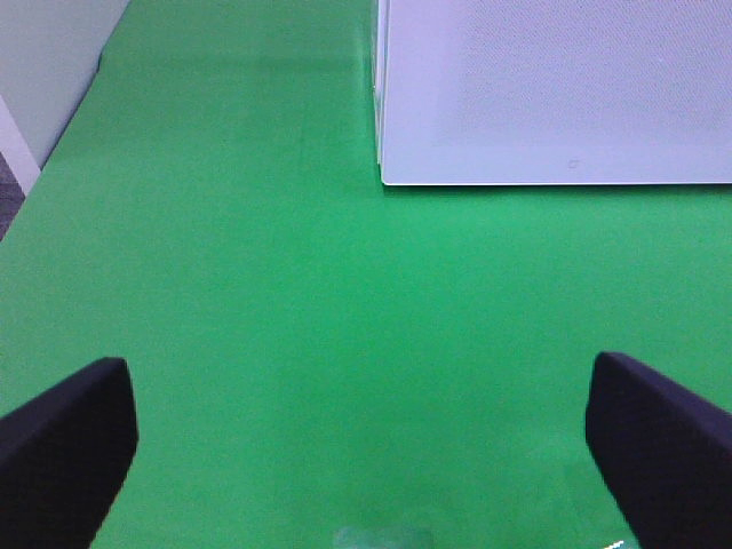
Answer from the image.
Q: Estimate the distance from the camera to the spot at pixel (714, 33). [mm] Tell me briefly.
A: Looks like 421 mm.
Q: Estimate the distance from the camera to the spot at pixel (595, 190). [mm] Tell me briefly.
A: Looks like 514 mm.
Q: Estimate the distance from the camera to the spot at pixel (247, 28). [mm] Tell me briefly.
A: Looks like 756 mm.
